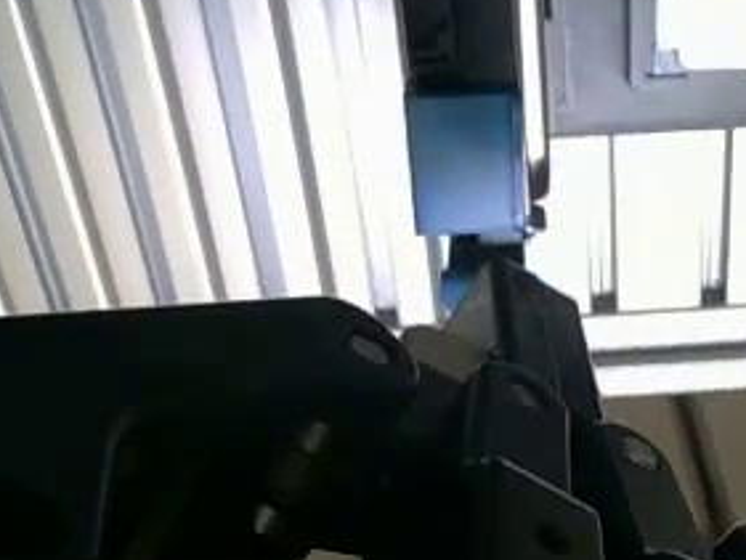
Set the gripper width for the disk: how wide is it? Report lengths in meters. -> 0.020 m
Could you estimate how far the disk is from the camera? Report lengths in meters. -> 0.189 m
